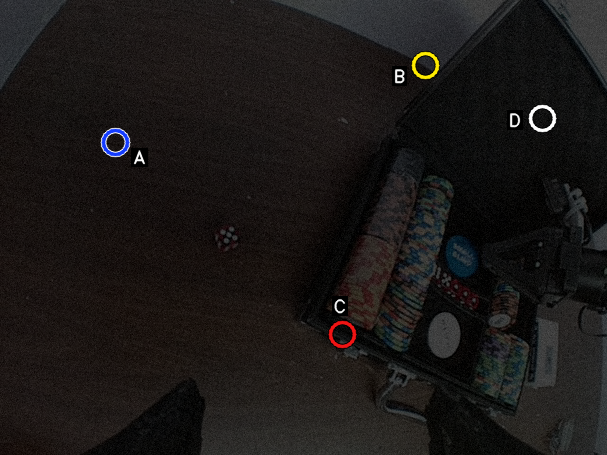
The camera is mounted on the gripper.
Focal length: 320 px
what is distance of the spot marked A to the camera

226 mm

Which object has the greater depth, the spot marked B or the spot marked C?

the spot marked B

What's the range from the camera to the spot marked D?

257 mm

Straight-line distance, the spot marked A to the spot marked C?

241 mm

